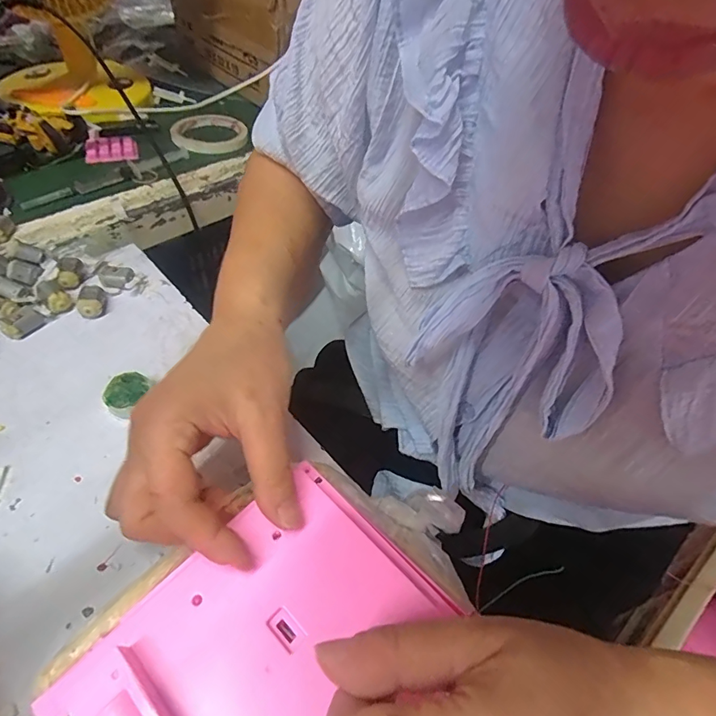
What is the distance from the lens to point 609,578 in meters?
0.369

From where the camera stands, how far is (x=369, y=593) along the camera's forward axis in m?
0.213

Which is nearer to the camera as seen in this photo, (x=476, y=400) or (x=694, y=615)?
(x=476, y=400)

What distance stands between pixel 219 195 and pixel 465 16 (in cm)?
40.2

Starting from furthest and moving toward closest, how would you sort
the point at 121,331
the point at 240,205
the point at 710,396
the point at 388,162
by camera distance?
the point at 121,331
the point at 240,205
the point at 388,162
the point at 710,396

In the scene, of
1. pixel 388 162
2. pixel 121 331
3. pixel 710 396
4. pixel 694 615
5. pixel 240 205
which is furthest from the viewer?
pixel 694 615

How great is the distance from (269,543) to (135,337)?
0.795 ft

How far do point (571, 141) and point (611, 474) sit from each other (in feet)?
0.544

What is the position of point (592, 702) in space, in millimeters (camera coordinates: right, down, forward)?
(70, 103, 133)

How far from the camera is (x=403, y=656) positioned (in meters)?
0.148

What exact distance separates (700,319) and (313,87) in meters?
0.260

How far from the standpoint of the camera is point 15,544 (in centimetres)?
26.8

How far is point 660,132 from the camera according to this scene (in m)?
0.164

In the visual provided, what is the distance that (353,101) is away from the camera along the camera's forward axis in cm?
23.8

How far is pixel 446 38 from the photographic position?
18.4cm

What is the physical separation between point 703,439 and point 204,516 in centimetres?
22.5

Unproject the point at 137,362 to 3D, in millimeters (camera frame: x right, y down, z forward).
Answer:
(-183, 4, 365)

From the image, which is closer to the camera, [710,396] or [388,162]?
[710,396]

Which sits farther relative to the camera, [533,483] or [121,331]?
[121,331]

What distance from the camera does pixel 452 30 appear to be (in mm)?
182

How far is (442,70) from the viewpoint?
0.614 ft

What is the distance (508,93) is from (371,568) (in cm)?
22.5

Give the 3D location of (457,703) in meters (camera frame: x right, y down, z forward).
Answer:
(0.029, 0.100, 0.128)
